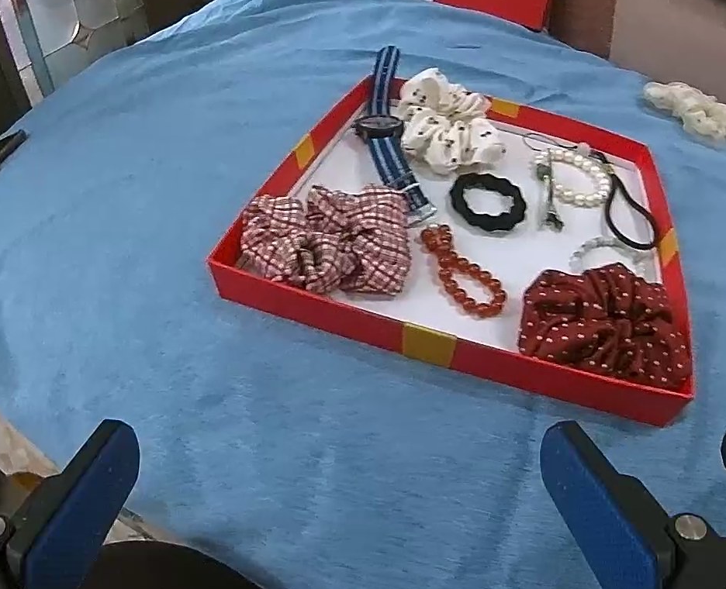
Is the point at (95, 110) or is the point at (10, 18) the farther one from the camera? The point at (10, 18)
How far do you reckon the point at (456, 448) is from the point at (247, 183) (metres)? Around 0.238 m
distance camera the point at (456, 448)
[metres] Around 0.210 m
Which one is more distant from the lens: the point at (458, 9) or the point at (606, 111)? The point at (458, 9)
